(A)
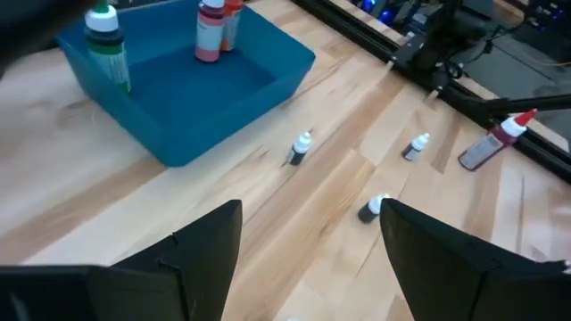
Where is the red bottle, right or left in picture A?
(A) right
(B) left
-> A
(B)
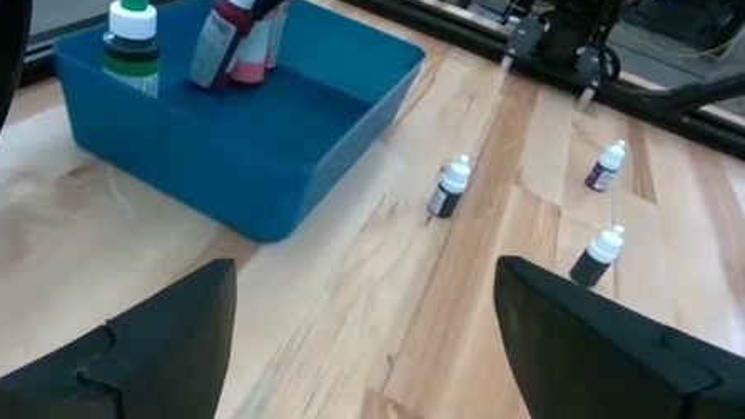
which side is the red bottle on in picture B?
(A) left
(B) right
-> A
